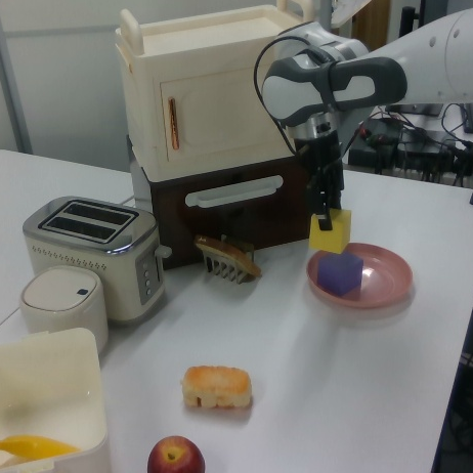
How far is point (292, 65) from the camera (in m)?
0.909
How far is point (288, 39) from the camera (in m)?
1.003
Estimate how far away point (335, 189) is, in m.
1.147
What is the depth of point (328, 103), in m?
0.861
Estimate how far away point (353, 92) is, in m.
0.817
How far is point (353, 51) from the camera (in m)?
0.938
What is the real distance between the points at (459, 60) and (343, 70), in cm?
15.3
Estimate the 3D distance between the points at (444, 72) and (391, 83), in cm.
6.5
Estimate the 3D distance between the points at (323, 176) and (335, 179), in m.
0.048
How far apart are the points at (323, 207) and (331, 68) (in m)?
0.313
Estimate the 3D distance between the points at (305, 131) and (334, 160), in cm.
7.5
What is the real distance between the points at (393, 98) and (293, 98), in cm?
15.9
